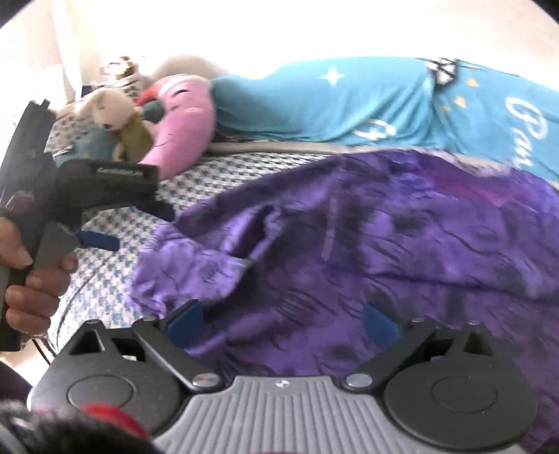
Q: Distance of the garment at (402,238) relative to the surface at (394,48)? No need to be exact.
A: approx. 409 mm
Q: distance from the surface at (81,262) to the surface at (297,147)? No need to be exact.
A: approx. 443 mm
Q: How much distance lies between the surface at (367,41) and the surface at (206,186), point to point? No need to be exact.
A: approx. 437 mm
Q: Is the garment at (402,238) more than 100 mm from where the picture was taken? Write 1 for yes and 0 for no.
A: 1
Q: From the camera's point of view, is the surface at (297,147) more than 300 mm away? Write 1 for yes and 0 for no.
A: 1
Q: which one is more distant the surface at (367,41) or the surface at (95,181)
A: the surface at (367,41)
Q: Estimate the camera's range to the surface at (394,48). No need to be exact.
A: approx. 370 mm
